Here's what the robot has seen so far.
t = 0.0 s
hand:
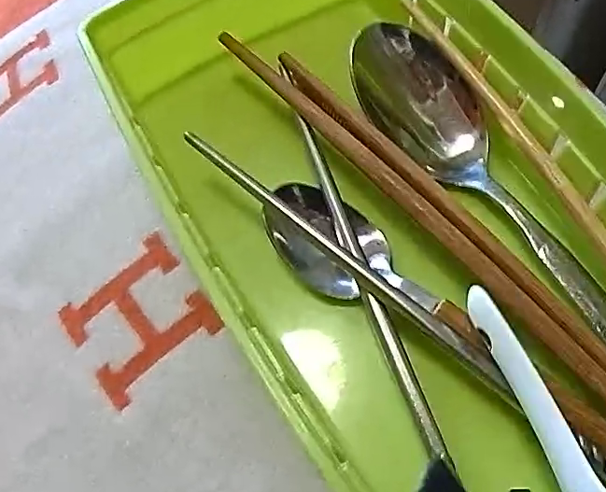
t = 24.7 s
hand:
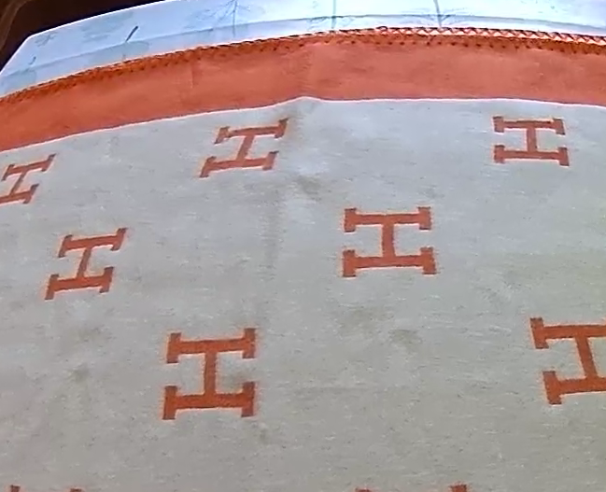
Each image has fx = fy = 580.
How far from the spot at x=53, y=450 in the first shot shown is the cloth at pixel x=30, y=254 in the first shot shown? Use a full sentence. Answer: The actual distance between the cloth at pixel x=30, y=254 in the first shot shown and the spot at x=53, y=450 in the first shot shown is close to 0.073 m.
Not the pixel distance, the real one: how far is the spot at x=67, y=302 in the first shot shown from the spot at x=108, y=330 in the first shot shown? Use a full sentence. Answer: The real-world distance between the spot at x=67, y=302 in the first shot shown and the spot at x=108, y=330 in the first shot shown is approximately 0.021 m.
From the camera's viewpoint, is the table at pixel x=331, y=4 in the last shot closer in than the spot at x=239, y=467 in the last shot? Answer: no
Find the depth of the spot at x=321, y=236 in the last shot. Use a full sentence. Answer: From the lens, the spot at x=321, y=236 in the last shot is about 0.302 m away.
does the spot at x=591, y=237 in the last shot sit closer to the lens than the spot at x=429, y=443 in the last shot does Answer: no
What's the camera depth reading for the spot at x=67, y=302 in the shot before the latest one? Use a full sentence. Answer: The depth of the spot at x=67, y=302 in the shot before the latest one is 0.193 m.
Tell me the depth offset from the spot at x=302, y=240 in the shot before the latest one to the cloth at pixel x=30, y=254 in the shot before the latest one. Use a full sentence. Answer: Depth-wise, the cloth at pixel x=30, y=254 in the shot before the latest one exceeds the spot at x=302, y=240 in the shot before the latest one by 0.030 m.
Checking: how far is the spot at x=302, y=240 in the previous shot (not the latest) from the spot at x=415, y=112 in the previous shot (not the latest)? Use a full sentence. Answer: The distance separating the spot at x=302, y=240 in the previous shot (not the latest) and the spot at x=415, y=112 in the previous shot (not the latest) is roughly 0.055 m.
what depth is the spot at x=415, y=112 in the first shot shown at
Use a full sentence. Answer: Looking through the camera, the spot at x=415, y=112 in the first shot shown is about 0.181 m away.
